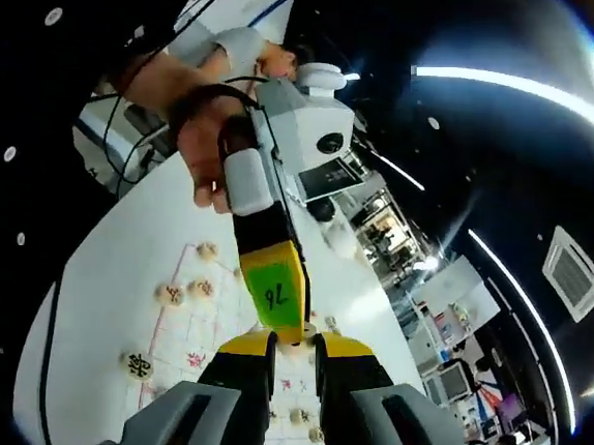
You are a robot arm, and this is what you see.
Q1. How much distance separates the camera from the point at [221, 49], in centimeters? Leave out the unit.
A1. 59.7

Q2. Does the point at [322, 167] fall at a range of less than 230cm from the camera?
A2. Yes.

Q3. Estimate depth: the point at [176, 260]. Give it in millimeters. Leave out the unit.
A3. 218

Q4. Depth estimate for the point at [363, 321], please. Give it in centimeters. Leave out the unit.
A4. 57.3

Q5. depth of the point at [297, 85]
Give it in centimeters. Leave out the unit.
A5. 14.4

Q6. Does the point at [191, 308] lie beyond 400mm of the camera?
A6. No.

